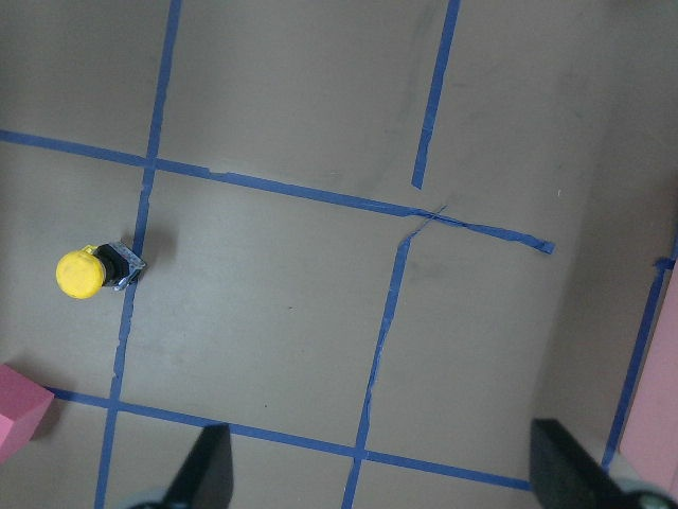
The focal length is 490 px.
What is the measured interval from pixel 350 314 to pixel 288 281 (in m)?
0.07

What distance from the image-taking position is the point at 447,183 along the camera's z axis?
0.45m

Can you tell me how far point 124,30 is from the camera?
439mm

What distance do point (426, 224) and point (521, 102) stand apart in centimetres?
13.6

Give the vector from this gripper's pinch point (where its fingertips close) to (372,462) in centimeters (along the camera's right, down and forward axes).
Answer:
(1.9, 14.3, 31.7)

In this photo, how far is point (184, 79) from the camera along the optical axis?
442 millimetres

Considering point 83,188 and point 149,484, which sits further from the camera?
point 149,484

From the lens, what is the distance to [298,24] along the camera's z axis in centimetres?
43.4

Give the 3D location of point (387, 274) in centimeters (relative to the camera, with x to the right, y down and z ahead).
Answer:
(4.3, 1.7, 45.7)

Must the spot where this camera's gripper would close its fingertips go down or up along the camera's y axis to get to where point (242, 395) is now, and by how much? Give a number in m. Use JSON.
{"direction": "down", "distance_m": 0.076}

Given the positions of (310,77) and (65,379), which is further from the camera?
(65,379)

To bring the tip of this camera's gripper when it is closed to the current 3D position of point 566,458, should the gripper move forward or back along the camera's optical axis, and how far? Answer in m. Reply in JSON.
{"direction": "back", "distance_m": 0.039}

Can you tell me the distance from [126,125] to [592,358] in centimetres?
48.3

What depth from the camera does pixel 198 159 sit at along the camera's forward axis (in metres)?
0.45

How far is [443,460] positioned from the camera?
1.559 feet

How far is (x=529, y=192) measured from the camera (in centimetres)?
44.6

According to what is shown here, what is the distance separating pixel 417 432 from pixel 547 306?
6.69 inches

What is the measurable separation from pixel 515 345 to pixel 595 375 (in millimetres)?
82

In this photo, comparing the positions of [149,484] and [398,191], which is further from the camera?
[149,484]

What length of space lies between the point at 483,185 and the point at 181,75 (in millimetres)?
289

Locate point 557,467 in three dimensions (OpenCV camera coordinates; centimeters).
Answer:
(5.6, 5.4, 12.6)

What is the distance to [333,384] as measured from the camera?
470 mm

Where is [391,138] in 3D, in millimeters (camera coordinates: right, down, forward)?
(46, -106, 443)

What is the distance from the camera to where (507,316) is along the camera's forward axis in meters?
0.46

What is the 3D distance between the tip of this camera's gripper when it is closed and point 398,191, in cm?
31.4
